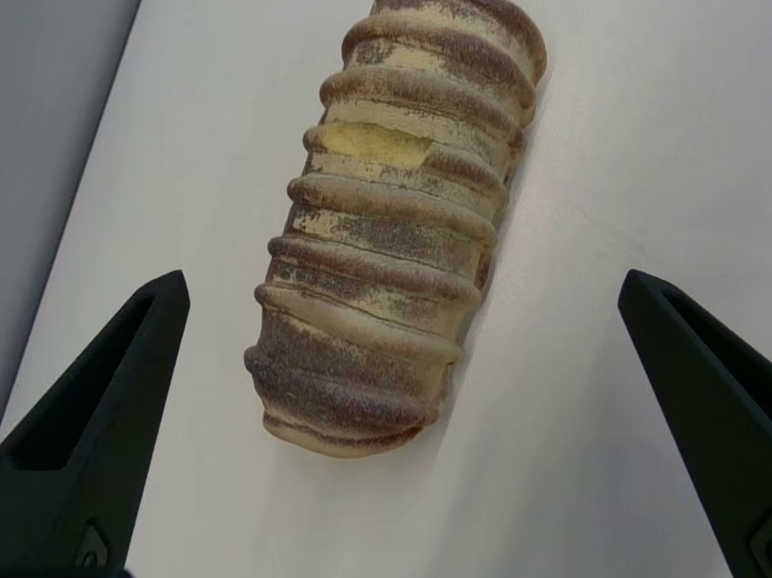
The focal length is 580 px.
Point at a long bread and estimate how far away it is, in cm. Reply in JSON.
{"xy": [396, 218], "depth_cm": 16.4}
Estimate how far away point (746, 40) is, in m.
0.178
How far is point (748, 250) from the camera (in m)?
0.175
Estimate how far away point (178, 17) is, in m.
0.240
